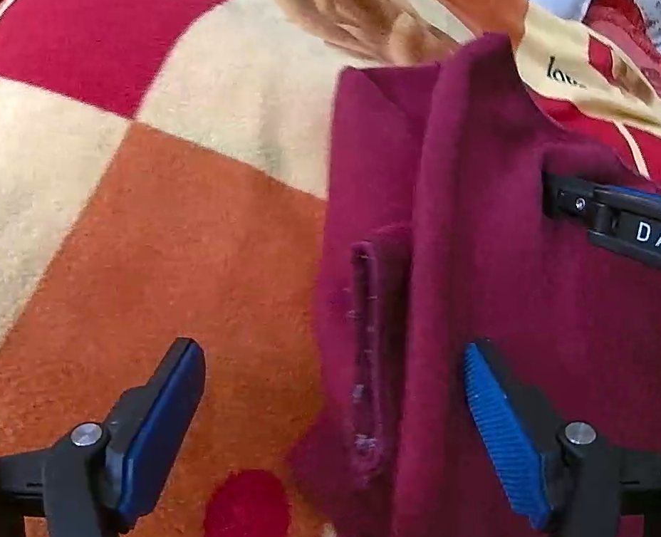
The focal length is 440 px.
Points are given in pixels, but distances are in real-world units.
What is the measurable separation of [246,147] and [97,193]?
6.1 centimetres

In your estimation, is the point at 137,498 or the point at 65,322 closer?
the point at 137,498

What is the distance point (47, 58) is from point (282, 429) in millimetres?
189

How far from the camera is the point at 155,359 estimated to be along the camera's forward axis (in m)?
0.128

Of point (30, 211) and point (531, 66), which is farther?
point (531, 66)

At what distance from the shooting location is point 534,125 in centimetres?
18.9

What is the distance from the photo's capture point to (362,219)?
14.1 centimetres

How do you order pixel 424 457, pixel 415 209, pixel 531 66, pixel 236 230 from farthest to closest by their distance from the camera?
pixel 531 66
pixel 236 230
pixel 415 209
pixel 424 457

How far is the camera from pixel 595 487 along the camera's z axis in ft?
0.193

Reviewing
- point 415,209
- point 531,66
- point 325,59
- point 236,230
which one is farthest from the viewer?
point 531,66

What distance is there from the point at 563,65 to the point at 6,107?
0.471 metres

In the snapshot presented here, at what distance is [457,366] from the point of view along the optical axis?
115 mm

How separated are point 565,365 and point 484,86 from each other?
0.117m

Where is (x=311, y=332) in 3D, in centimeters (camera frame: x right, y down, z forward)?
(-0.7, 2.2, 15.3)

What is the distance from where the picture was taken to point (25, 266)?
0.120 m

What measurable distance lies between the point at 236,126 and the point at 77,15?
0.376 feet

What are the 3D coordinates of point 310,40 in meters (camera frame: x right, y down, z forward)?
(-0.010, -0.114, 0.198)

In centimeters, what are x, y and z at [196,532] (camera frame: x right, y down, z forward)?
(-4.0, 8.0, 10.9)

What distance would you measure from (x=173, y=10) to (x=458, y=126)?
15.0cm

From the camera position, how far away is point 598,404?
0.467 ft

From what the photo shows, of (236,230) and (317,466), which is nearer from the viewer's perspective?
(317,466)

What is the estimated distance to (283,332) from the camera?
149 mm

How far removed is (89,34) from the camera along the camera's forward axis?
0.163 m
